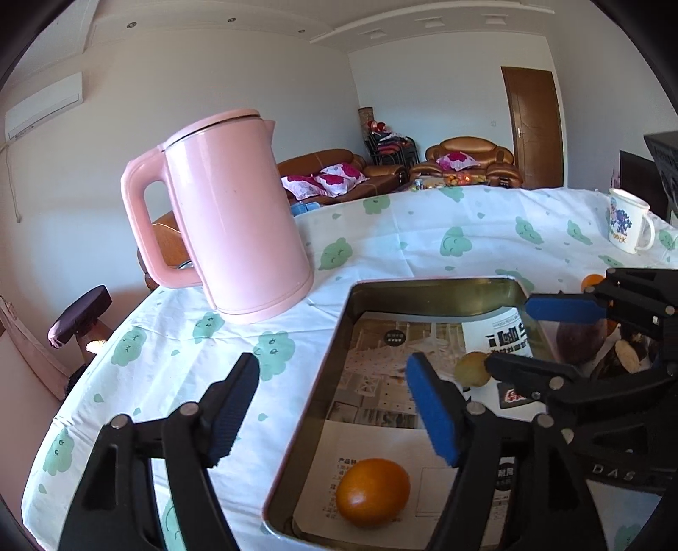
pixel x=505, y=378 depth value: 10.6 centimetres.
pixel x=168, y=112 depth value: 159.9 centimetres.
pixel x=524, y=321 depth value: 16.3 centimetres.
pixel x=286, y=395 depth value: 19.1 centimetres.
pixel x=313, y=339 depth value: 24.1 centimetres.
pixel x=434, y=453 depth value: 12.5 centimetres.
